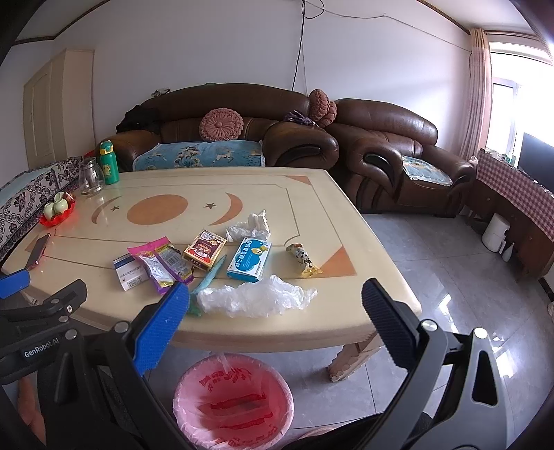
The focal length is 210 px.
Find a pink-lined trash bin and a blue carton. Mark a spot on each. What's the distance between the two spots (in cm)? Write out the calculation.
Pink-lined trash bin: pixel (231, 402), depth ~ 48.6 cm
Blue carton: pixel (249, 260), depth ~ 40.9 cm
Offset in the image plane ~ 50.4 cm
Depth offset = 48.6 - 40.9 = 7.7 cm
Distance = sqrt(offset in the image plane**2 + depth offset**2) = sqrt(50.4**2 + 7.7**2) = 51.0 cm
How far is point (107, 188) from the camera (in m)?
0.734
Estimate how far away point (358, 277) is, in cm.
41.4
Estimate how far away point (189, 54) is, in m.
1.513
